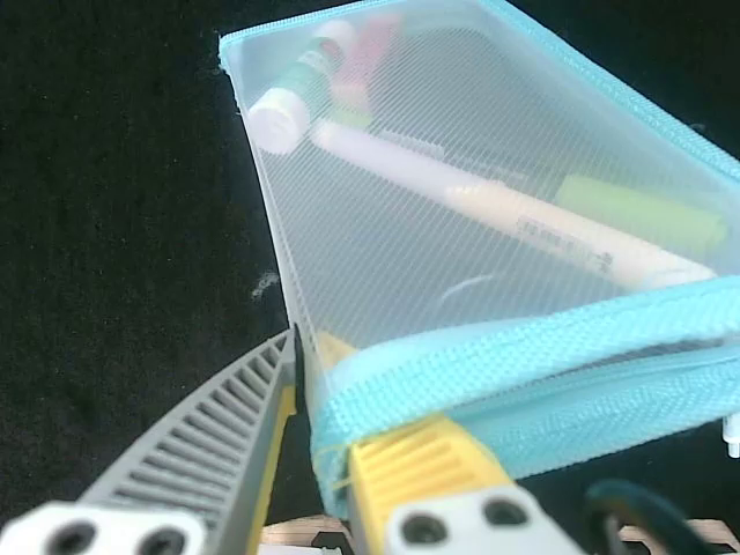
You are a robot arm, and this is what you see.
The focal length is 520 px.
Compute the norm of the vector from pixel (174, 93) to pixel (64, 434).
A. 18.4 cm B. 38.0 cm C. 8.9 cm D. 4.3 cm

A

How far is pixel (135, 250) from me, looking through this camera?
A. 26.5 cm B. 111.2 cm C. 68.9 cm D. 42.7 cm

A

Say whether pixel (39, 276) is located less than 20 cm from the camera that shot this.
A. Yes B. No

B

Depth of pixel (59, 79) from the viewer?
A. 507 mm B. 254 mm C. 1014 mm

B

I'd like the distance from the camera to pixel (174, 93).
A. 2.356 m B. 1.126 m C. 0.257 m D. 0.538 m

C

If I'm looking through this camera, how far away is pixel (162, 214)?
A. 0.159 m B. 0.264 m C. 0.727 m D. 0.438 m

B

